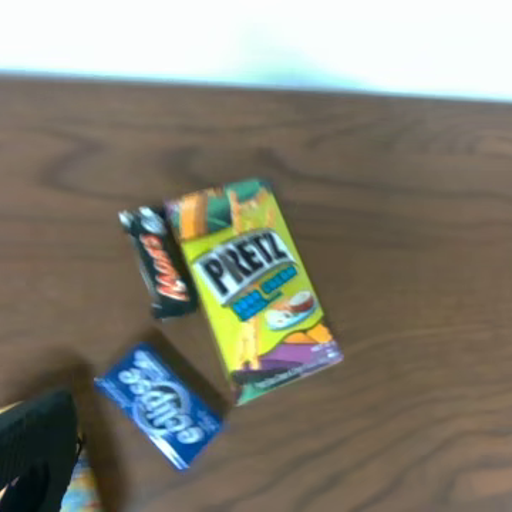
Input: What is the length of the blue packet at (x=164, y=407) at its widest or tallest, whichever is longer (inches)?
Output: 2.9 inches.
